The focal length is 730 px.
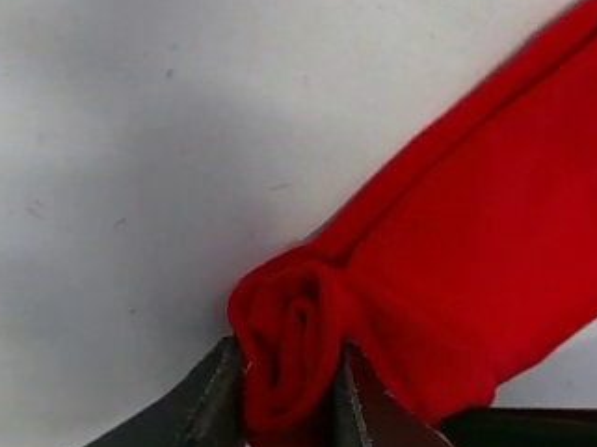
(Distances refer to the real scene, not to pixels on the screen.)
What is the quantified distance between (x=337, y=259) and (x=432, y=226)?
0.023 meters

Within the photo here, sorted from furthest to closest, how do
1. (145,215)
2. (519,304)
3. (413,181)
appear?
(519,304), (413,181), (145,215)

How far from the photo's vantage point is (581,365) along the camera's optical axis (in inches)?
8.80

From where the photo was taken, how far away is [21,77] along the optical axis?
4.39 inches

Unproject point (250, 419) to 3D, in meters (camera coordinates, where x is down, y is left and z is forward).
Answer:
(0.040, 0.010, 0.147)

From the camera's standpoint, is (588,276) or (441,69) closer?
(441,69)

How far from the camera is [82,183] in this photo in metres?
0.124

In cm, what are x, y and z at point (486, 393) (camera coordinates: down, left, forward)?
(4.4, -4.9, 18.6)

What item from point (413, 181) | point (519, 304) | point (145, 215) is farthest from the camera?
point (519, 304)

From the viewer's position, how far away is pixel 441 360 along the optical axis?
0.559 feet

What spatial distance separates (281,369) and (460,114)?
2.52 inches

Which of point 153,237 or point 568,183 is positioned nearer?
point 153,237

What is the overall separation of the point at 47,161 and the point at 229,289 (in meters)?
0.046

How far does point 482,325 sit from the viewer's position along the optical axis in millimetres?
176

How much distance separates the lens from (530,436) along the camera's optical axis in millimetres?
185

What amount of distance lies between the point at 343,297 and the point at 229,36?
57 millimetres

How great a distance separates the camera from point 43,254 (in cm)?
12.7

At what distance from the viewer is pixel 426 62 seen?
0.142m

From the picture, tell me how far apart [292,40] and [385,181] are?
0.038m

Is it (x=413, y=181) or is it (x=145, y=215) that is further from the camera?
(x=413, y=181)

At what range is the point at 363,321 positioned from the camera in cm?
15.5

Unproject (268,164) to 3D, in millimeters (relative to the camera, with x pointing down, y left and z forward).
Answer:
(-11, 5, 138)

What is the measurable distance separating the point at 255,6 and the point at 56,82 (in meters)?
0.034
